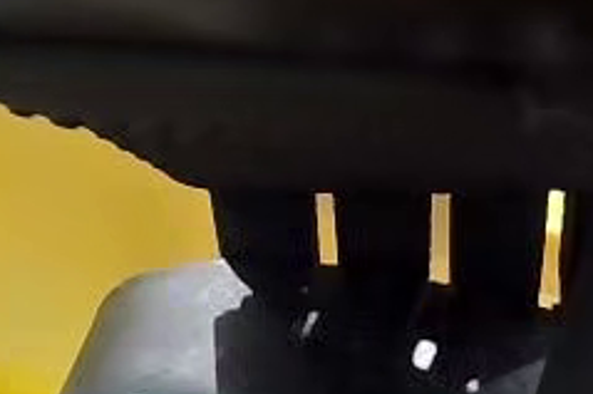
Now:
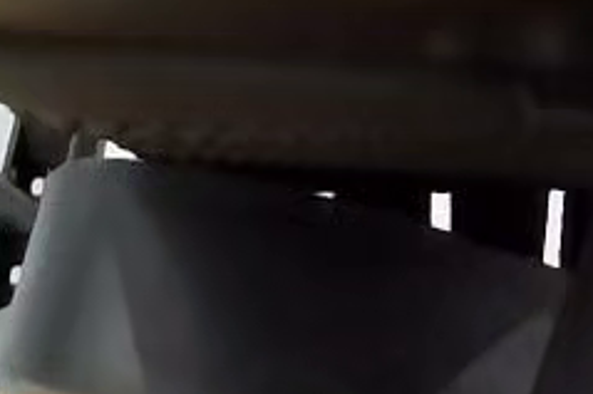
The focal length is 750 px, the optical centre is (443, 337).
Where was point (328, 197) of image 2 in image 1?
moved
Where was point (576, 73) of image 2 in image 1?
on the gripper
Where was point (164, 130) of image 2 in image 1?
on the gripper
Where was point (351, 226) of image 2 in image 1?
moved
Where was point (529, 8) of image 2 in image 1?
on the gripper
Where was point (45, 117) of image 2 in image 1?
on the gripper
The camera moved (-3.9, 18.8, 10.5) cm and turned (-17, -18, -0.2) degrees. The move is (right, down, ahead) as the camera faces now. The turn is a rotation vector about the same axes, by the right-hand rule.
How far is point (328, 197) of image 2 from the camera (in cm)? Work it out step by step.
In image 1: it moved, so can't triangulate
Estimated depth ≈ 8.9 cm
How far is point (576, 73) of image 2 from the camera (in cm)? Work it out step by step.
In image 1: it moves with the camera, so can't triangulate
Estimated depth ≈ 5.8 cm
